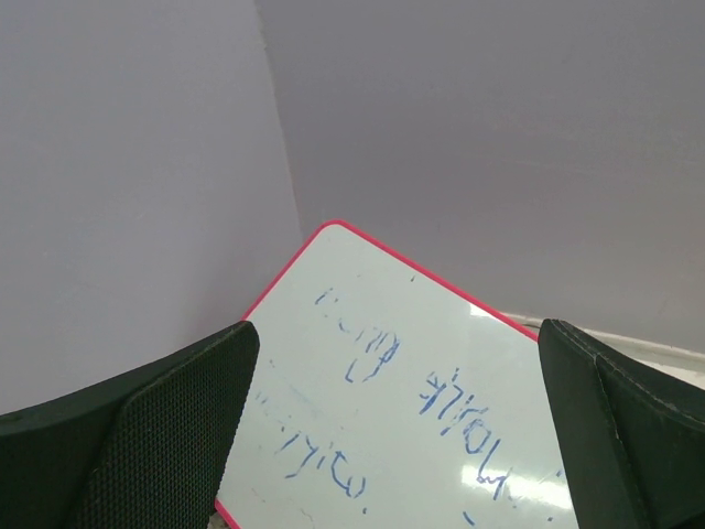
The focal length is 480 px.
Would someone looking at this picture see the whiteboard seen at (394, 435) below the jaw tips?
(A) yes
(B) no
A
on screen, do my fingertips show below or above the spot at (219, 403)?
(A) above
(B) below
A
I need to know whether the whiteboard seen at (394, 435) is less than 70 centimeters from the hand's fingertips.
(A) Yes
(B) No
A
